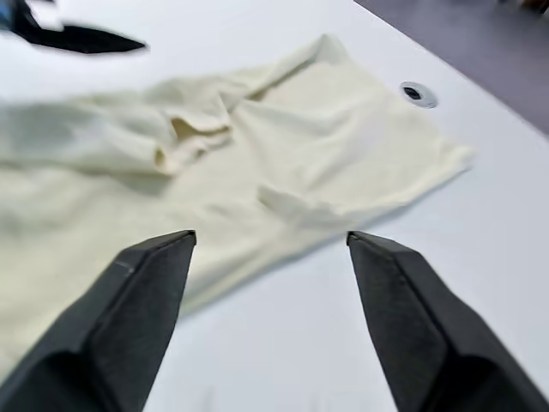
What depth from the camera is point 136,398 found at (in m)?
0.06

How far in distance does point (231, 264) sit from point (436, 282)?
150 mm

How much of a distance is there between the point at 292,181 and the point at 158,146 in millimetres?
123

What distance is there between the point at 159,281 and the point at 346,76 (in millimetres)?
399

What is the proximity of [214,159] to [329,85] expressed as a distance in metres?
0.21

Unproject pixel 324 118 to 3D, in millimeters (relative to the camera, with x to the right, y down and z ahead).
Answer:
(61, -123, 313)

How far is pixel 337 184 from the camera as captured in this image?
260mm

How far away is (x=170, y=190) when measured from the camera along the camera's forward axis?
216 millimetres

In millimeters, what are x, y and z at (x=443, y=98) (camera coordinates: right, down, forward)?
(266, -191, 408)

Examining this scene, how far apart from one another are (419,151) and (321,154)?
13.5 cm

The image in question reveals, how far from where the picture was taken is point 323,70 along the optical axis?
369mm

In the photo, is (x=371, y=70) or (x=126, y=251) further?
(x=371, y=70)

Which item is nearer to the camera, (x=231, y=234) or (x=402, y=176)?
(x=231, y=234)

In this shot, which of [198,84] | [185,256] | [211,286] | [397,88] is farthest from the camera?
[397,88]

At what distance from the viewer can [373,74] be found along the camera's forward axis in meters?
0.40

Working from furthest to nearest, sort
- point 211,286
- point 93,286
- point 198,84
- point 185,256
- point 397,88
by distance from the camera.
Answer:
point 397,88 > point 198,84 > point 211,286 > point 185,256 > point 93,286

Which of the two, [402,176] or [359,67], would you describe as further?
[359,67]

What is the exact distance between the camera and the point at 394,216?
0.841 ft

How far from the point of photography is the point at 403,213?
261 mm

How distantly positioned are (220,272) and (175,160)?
112mm

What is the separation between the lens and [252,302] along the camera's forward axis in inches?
7.32

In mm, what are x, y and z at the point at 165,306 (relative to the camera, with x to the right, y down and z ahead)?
(-32, 26, 77)

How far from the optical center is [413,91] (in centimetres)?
39.8
